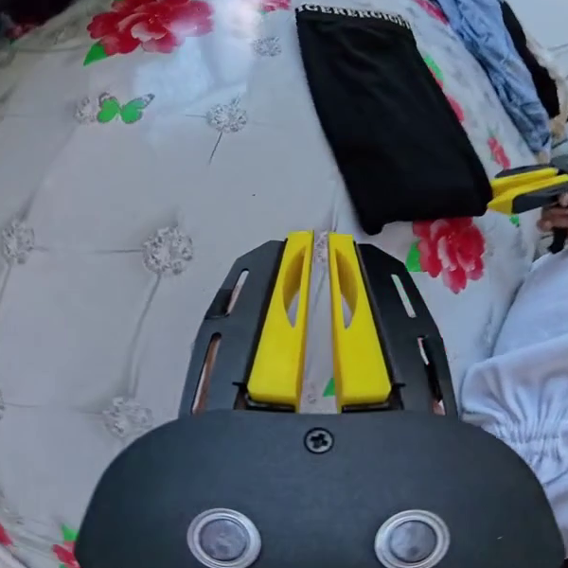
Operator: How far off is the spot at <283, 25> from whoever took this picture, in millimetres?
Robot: roughly 256 millimetres
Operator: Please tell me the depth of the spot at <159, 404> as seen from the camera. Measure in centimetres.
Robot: roughly 18.2 centimetres
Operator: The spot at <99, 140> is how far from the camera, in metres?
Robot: roughly 0.183 metres
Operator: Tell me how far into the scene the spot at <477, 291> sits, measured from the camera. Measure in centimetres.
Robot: roughly 29.6 centimetres
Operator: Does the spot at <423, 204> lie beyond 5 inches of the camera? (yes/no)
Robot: yes
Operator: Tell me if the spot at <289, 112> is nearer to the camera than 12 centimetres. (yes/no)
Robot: no
